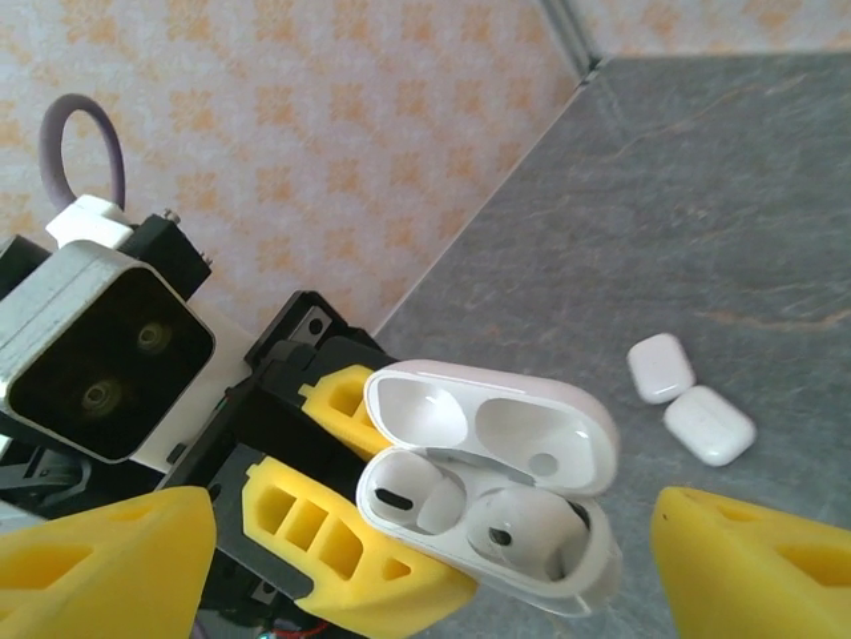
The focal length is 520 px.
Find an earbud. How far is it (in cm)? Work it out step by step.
Position in the image: (521, 526)
Endpoints: (472, 505), (582, 552)
Span in the image = √((582 − 472)² + (552 − 505)²) = 120 px
Actual span ≈ 2.3 cm
Distance from the camera = focal length × actual span ÷ span in the image = 520 × 2.3 ÷ 120 = 10.0 cm
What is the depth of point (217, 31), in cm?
58.1
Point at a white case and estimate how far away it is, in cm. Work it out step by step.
Position in the image: (495, 429)
Endpoints: (368, 467), (597, 504)
Span in the image = √((597 − 368)² + (504 − 467)²) = 232 px
Actual span ≈ 5.0 cm
Distance from the camera = focal length × actual span ÷ span in the image = 520 × 5.0 ÷ 232 = 11.2 cm
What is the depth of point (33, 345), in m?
0.108
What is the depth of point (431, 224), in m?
0.812
